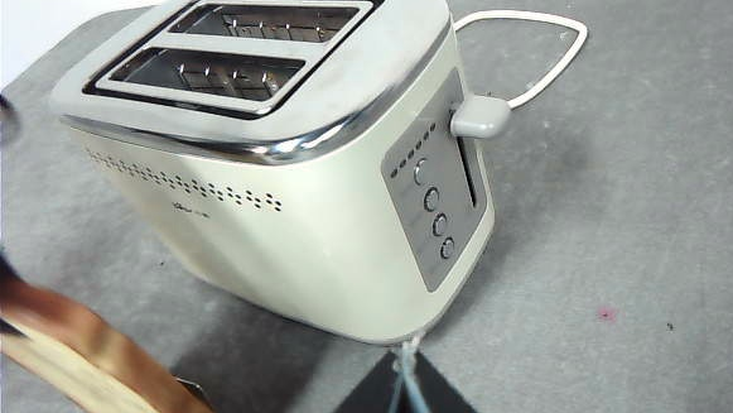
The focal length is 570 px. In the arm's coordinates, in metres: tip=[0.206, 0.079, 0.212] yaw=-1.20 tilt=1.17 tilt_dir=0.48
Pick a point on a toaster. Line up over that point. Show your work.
Toaster: pixel (290, 131)
Spot straight below the gripper: below the picture
Offset right in the picture ≈ -0.060 m
Offset up in the picture ≈ 0.140 m
Picture right, in the arm's axes = (cos(yaw), sin(yaw)) = (cos(-1.20), sin(-1.20)) = (0.362, -0.932)
Picture up, in the arm's axes = (-sin(yaw), cos(yaw)) = (0.932, 0.362)
Move = offset right × picture right + offset up × picture up = -0.060 × (0.362, -0.932) + 0.140 × (0.932, 0.362) = (0.109, 0.107) m
Goal = tip + move = (0.206, 0.079) + (0.109, 0.107) = (0.315, 0.186) m
Length of the move = √(0.109² + 0.107²) = 0.153 m
Already lined up (within 0.02 m)? 0.153 ≥ 0.02, so no
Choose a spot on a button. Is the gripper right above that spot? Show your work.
Button: pixel (433, 196)
Spot straight below the gripper: below the picture
Offset right in the picture ≈ -0.010 m
Offset up in the picture ≈ 0.167 m
Picture right, in the arm's axes = (cos(yaw), sin(yaw)) = (cos(-1.20), sin(-1.20)) = (0.362, -0.932)
Picture up, in the arm's axes = (-sin(yaw), cos(yaw)) = (0.932, 0.362)
Move = offset right × picture right + offset up × picture up = -0.010 × (0.362, -0.932) + 0.167 × (0.932, 0.362) = (0.152, 0.070) m
Goal = tip + move = (0.206, 0.079) + (0.152, 0.070) = (0.358, 0.149) m
Length of the move = √(0.152² + 0.070²) = 0.167 m
Lined up (within 0.02 m)? 0.167 ≥ 0.02, so no
